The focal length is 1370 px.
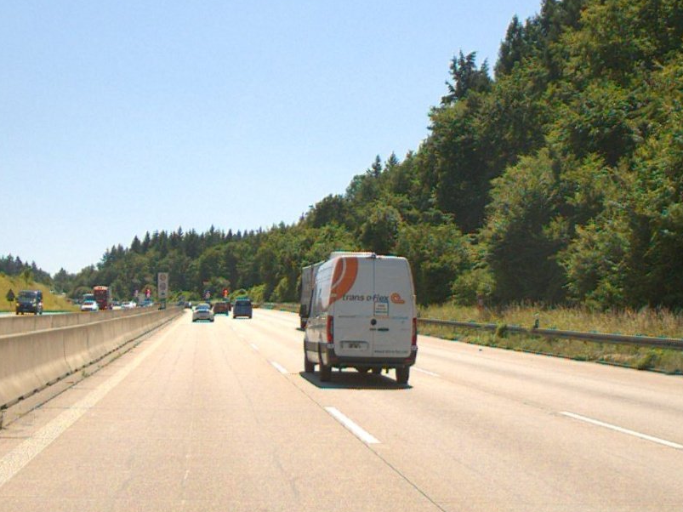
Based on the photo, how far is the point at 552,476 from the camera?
13.8 m

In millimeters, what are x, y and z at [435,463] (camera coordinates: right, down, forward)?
(992, 2113, 14619)

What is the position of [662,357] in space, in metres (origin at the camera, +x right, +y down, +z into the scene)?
(9.08, 2.77, 39.52)

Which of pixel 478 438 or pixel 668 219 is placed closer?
pixel 478 438

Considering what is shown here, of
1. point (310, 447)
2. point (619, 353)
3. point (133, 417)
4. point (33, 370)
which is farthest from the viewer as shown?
point (619, 353)

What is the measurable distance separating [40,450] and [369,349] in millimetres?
12854

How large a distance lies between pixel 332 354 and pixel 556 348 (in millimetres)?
24688

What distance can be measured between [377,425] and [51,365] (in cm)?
1053

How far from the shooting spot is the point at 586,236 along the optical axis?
221 feet

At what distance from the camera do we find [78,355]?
33743 millimetres

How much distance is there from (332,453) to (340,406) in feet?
24.3

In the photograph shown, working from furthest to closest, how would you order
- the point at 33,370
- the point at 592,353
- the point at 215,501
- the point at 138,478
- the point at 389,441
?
the point at 592,353, the point at 33,370, the point at 389,441, the point at 138,478, the point at 215,501

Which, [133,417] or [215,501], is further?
[133,417]

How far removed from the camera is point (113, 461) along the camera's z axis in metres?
14.3

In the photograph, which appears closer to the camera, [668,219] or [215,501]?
[215,501]

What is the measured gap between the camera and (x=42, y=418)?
19.6 meters

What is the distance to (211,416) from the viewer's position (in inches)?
797

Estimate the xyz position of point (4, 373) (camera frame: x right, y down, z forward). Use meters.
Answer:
(-5.25, 1.75, 21.14)

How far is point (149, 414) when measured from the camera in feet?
68.0

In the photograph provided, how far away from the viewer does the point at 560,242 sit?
7369cm

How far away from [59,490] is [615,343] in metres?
38.0

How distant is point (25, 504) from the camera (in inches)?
434

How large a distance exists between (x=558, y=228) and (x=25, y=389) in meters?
53.7
